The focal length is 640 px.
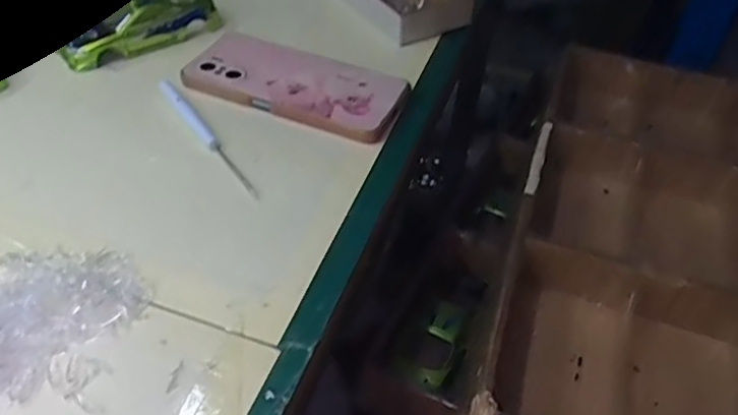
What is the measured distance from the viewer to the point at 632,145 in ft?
1.783

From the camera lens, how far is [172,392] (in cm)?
30.4

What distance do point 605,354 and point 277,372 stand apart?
23.5 cm

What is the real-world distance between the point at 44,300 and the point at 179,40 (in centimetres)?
26.1

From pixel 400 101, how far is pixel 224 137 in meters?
0.132

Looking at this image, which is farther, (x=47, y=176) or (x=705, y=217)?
(x=705, y=217)

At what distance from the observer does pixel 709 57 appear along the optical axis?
634 mm

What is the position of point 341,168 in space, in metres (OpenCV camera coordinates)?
(-0.018, -0.026, 0.417)

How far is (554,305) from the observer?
0.455 metres

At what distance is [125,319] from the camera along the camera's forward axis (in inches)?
12.98

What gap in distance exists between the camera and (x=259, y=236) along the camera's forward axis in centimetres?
37.9

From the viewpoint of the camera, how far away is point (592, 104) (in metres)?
0.596

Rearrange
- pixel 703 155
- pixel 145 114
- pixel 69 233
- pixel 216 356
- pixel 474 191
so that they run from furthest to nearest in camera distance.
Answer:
pixel 474 191
pixel 703 155
pixel 145 114
pixel 69 233
pixel 216 356

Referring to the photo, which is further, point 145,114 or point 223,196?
point 145,114

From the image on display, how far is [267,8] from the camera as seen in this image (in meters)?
0.673

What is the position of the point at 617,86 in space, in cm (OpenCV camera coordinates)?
(22.8, -11.1, 58.7)

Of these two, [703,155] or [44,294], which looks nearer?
[44,294]

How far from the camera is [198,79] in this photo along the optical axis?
0.472m

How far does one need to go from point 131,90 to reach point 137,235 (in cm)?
14.2

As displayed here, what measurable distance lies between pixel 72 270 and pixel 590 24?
745 millimetres

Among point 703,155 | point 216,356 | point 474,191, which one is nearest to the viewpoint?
point 216,356

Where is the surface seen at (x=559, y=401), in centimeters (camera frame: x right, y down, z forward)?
(12.0, 12.2, 40.4)

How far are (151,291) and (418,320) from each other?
0.660 feet
